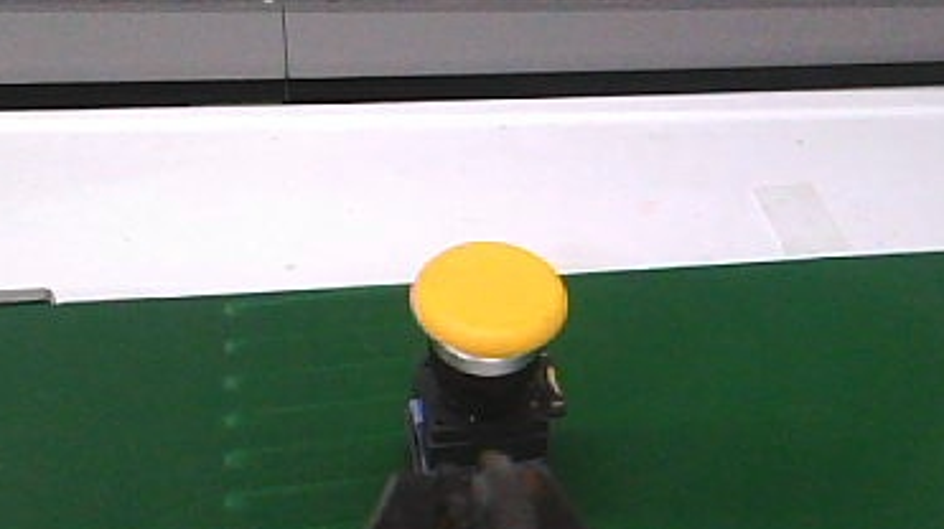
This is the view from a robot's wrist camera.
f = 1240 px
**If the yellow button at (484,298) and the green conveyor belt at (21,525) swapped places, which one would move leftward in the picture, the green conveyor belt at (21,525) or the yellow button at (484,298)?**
the yellow button

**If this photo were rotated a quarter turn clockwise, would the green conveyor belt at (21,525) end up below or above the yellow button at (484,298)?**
above

